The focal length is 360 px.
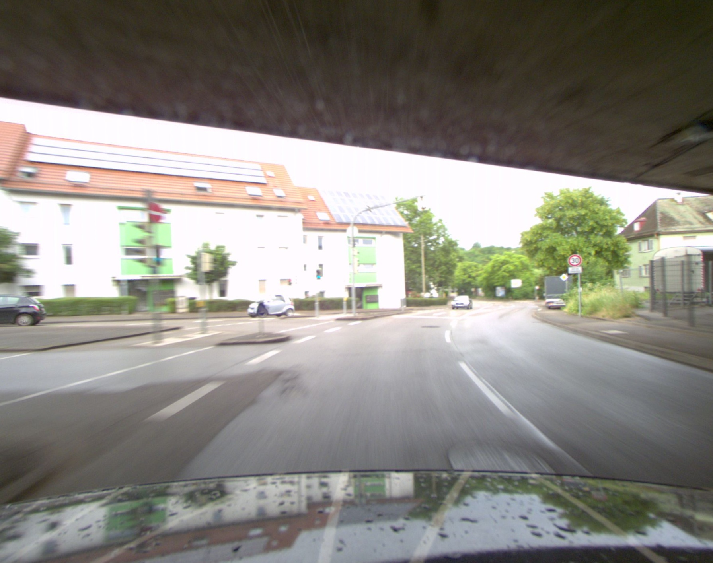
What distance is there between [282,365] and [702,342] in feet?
34.3

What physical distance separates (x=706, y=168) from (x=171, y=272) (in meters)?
28.9

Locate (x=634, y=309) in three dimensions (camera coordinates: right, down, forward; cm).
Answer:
(1292, 135, 1731)

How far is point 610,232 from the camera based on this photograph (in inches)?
1588

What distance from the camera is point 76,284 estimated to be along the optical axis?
2408cm

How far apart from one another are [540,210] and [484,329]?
35430 millimetres

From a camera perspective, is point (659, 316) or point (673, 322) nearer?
point (673, 322)

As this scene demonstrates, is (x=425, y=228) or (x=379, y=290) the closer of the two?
(x=379, y=290)

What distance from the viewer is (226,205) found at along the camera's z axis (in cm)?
2901

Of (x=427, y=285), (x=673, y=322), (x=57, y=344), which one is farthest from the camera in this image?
(x=427, y=285)

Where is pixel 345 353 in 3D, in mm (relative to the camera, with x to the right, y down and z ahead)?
(-309, 1830, 9078)

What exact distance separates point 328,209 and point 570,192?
29.3 meters

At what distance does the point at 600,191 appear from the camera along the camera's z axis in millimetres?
40376

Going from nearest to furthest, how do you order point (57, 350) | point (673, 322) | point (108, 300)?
1. point (57, 350)
2. point (673, 322)
3. point (108, 300)

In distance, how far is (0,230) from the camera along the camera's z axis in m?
20.9

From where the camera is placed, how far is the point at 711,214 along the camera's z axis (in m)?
41.9

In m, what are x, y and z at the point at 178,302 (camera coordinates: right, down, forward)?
(-12.50, 1.52, 24.83)

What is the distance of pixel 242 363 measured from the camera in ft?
25.6

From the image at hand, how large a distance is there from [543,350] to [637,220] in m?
47.2

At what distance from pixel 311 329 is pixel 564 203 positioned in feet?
125

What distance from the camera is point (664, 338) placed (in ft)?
34.1

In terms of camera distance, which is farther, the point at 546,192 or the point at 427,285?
the point at 427,285

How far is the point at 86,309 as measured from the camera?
70.8 feet
